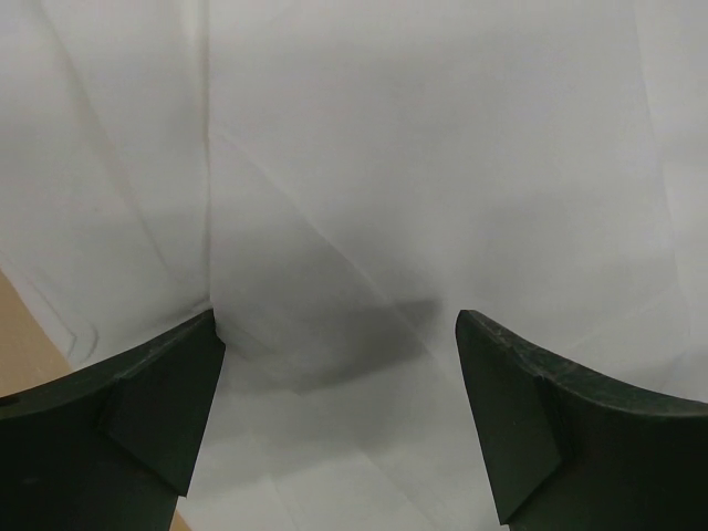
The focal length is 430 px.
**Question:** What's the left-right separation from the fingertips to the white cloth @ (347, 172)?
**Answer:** right: 0.003 m

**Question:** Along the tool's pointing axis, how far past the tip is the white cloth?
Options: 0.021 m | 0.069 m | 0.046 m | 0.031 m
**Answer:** 0.031 m

